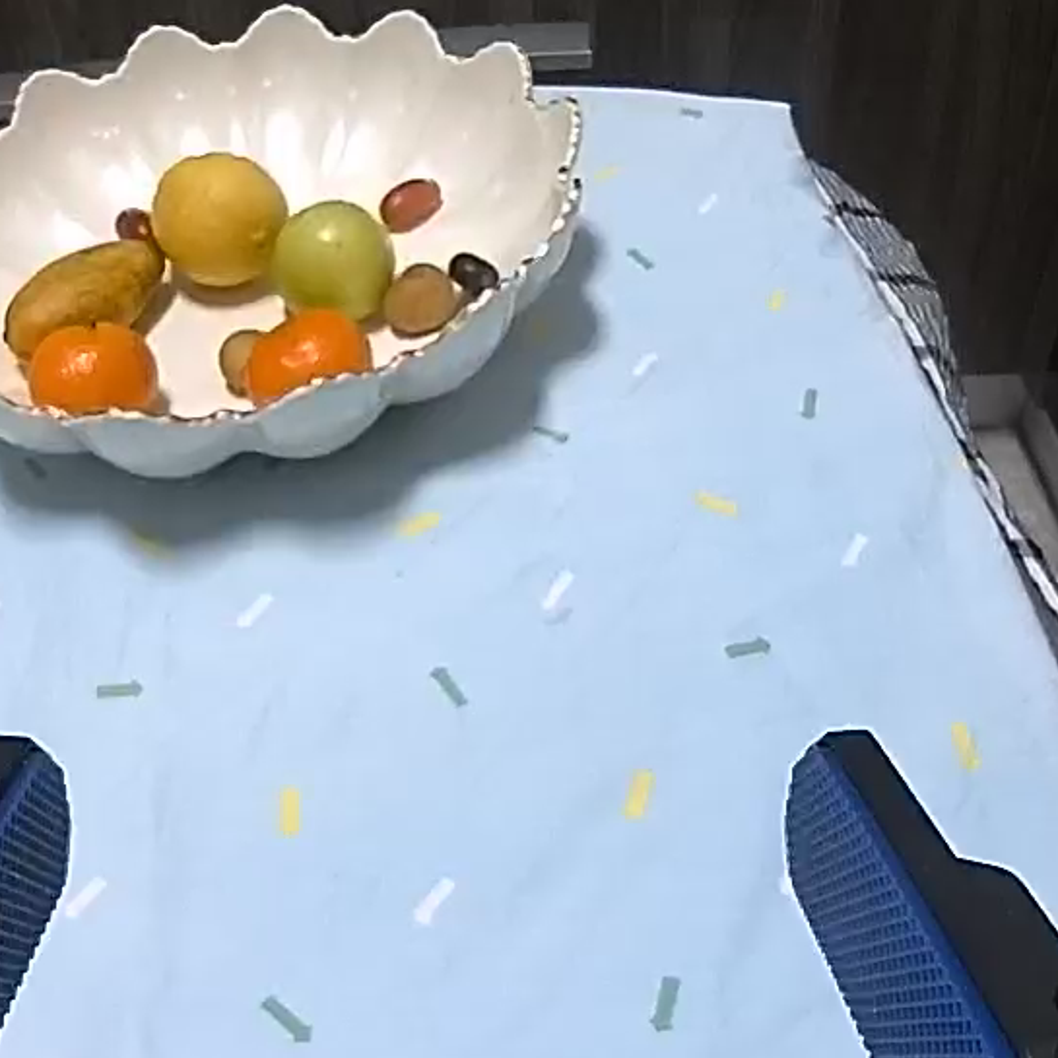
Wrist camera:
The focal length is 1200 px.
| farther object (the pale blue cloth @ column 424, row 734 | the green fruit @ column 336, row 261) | the green fruit |
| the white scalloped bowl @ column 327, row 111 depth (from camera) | 56 centimeters |
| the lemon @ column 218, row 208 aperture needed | 5 centimeters |
